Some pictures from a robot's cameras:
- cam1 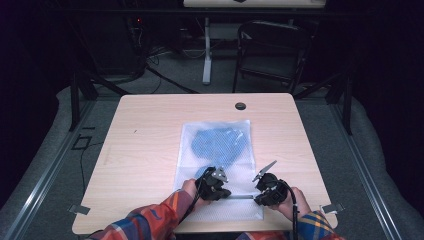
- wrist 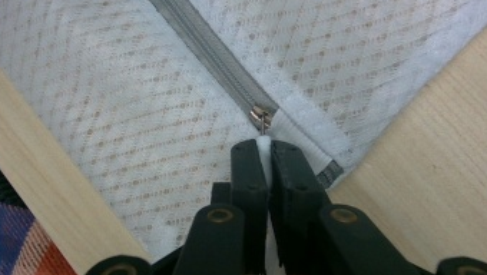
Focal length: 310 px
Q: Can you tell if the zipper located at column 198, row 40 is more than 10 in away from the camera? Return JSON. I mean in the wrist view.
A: {"answer": false}
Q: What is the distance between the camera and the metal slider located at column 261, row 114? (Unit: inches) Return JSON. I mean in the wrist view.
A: {"answer_in": 4.6}
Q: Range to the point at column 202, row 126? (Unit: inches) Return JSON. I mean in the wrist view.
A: {"answer_in": 4.7}
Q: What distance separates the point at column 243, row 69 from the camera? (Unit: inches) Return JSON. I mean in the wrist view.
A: {"answer_in": 4.7}
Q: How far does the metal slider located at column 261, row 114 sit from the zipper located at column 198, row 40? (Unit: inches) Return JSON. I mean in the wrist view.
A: {"answer_in": 1.5}
